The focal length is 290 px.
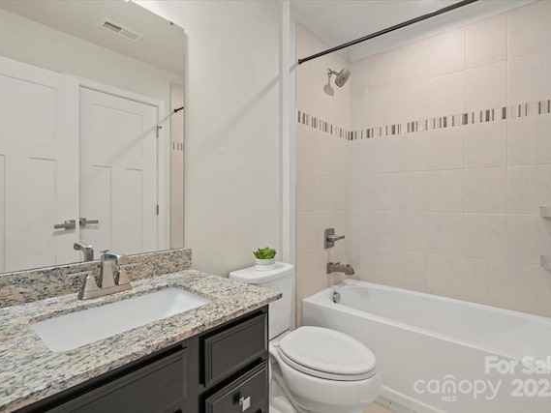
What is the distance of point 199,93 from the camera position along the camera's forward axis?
1.47 meters

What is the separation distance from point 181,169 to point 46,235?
1.93 feet

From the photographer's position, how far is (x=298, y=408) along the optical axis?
155cm

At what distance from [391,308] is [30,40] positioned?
2.58 m

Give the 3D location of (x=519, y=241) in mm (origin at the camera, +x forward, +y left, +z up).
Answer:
(1878, -1577, -225)

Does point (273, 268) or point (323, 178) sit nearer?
point (273, 268)

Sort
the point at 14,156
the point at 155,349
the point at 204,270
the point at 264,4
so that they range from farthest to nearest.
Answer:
the point at 264,4 > the point at 204,270 > the point at 14,156 > the point at 155,349

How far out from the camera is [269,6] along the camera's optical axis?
1.87m

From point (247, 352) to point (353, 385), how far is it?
2.00 ft

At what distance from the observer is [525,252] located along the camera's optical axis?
1.86 m

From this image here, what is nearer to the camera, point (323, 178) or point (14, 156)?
point (14, 156)

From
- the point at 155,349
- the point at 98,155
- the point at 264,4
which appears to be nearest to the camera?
the point at 155,349

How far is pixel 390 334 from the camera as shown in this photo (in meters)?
1.73

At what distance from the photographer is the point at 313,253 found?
7.21 feet

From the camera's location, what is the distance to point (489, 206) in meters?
1.98

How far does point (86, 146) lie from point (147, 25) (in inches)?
24.1

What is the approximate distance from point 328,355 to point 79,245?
4.01 ft

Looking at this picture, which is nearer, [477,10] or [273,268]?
[273,268]

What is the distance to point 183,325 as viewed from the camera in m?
0.78

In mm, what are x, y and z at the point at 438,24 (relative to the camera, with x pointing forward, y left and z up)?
(2166, -1213, 1357)

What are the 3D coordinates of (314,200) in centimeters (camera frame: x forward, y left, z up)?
(219, -29, 4)

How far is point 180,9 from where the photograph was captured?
1.38 metres

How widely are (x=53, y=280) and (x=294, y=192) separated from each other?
139 centimetres
